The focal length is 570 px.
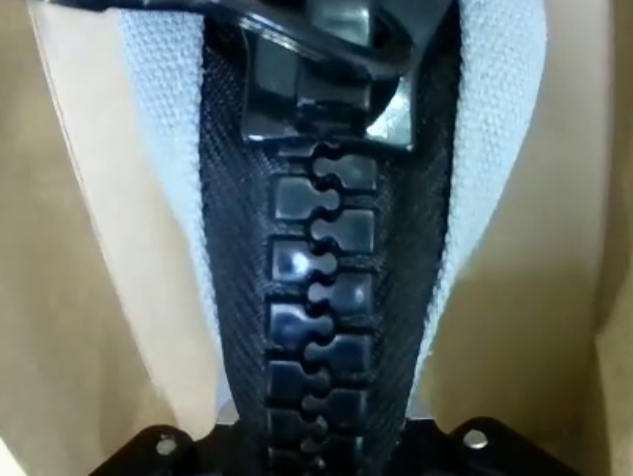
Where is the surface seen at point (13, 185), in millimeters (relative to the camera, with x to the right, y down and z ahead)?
(-92, -15, 156)

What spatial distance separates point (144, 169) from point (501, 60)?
142 millimetres

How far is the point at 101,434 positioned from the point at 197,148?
165mm

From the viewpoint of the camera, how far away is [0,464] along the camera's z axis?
146mm

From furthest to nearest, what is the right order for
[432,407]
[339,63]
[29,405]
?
[432,407] > [29,405] > [339,63]

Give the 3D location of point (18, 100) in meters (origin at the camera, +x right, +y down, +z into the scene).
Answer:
(-0.093, -0.042, 0.158)

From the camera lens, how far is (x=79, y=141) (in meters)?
0.183

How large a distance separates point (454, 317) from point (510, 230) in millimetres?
40

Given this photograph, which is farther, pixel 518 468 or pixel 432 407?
pixel 432 407

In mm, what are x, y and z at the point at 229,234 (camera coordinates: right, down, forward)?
(-11, 0, 71)

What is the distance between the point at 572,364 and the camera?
0.212m

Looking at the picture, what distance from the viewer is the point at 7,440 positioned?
143mm

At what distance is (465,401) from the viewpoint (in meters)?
0.226

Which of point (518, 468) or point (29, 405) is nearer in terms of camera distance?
point (518, 468)

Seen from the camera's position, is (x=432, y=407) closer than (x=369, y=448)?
No

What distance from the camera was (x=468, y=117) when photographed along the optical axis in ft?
0.229

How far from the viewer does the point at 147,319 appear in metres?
0.220

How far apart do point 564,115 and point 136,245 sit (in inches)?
6.05

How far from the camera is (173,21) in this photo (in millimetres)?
66

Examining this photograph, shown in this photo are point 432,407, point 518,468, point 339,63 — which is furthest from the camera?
point 432,407

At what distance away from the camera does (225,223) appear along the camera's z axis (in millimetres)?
71

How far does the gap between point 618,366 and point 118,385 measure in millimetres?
183

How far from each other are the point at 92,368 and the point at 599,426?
0.617 ft
